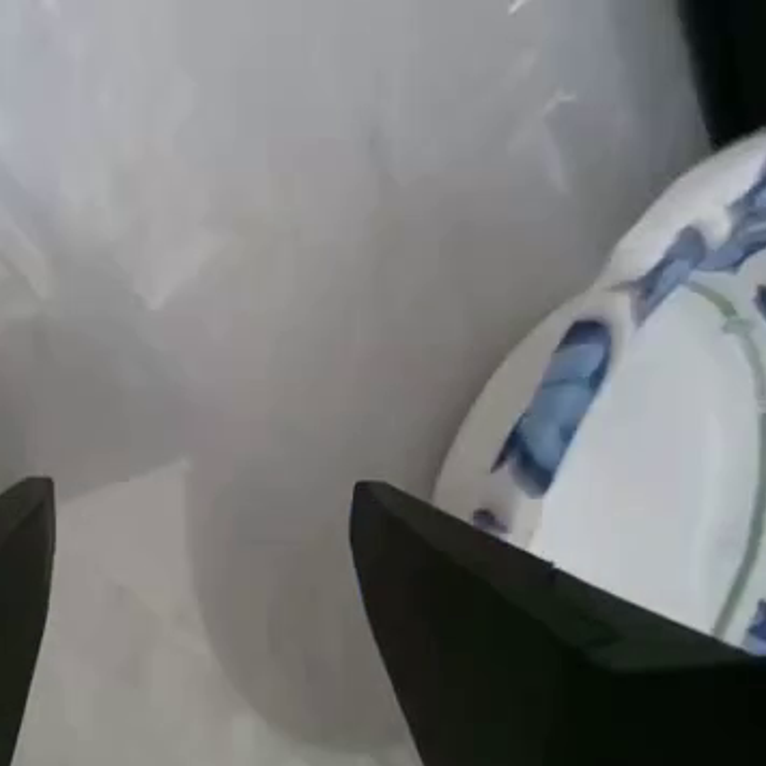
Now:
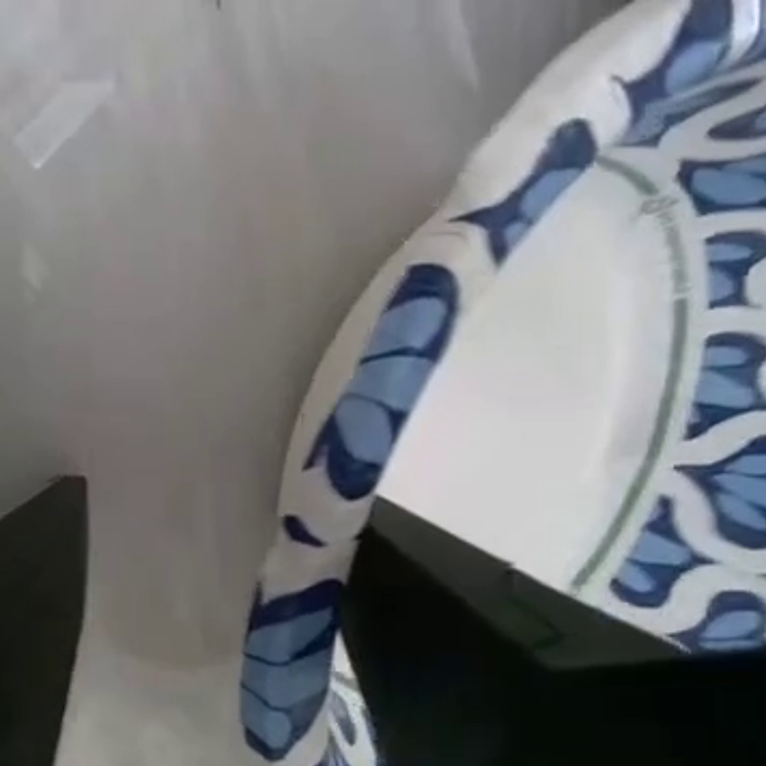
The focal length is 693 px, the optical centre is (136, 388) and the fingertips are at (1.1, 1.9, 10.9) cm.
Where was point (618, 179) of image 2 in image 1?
[703, 300]
